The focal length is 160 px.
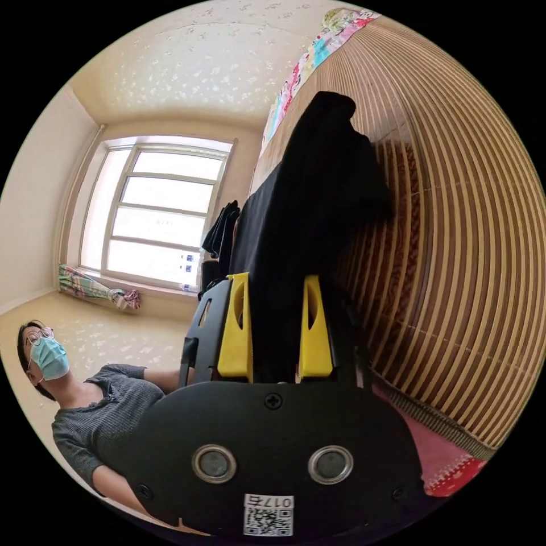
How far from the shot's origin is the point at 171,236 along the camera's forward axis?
1726 millimetres

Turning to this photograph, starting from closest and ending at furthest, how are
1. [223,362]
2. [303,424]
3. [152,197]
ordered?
1. [303,424]
2. [223,362]
3. [152,197]

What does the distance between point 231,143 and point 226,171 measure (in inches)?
16.85

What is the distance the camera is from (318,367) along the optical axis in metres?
0.06

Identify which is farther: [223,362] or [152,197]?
[152,197]

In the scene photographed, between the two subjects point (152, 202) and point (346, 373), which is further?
point (152, 202)

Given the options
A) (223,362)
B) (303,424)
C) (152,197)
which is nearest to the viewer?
(303,424)

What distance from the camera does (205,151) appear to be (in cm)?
161.4

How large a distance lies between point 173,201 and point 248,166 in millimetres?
1048

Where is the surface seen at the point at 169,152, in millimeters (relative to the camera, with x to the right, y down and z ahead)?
(-1434, -1774, 1501)

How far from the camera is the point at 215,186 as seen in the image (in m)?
1.74

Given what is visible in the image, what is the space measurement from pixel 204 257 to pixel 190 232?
1.199 ft

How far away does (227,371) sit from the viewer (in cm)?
6.0

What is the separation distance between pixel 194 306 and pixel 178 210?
122.7 cm

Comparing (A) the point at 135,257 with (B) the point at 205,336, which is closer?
(B) the point at 205,336

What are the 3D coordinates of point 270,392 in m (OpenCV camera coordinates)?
(-0.001, 0.038, 0.047)

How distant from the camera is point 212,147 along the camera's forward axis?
62.80 inches

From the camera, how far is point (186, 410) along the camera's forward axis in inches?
1.54

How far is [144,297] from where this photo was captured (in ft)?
5.50

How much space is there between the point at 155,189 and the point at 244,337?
2.47 metres

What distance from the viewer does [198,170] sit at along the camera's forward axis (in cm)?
168.5

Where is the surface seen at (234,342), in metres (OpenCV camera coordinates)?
(-0.019, 0.029, 0.071)

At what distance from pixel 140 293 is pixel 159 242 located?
2.341ft
